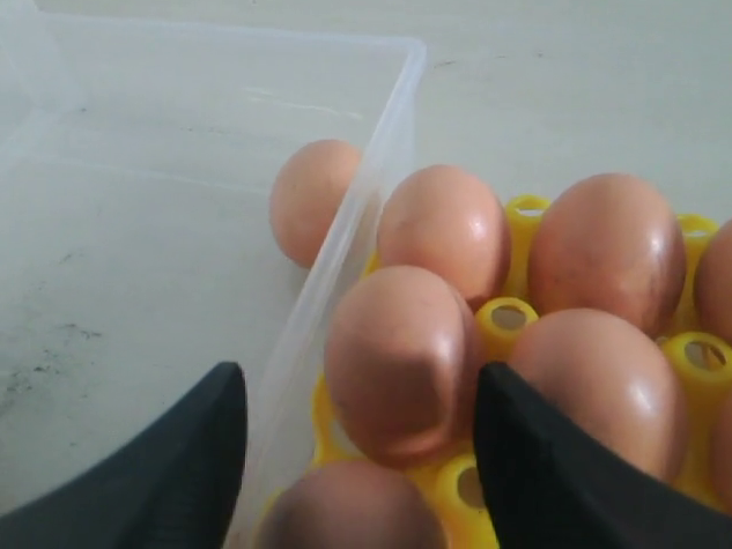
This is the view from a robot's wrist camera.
Along the camera's viewing axis, the spot at pixel (x=670, y=277) is 0.15 m out.
The spot at pixel (x=527, y=364) and the spot at pixel (x=503, y=54) sit about 0.26 m from each other.
The straight-line distance between the spot at pixel (x=717, y=19) and the spot at pixel (x=235, y=308) is 0.32 m.
Comparing the spot at pixel (x=717, y=19) with the spot at pixel (x=37, y=343), the nearer to the camera is the spot at pixel (x=37, y=343).
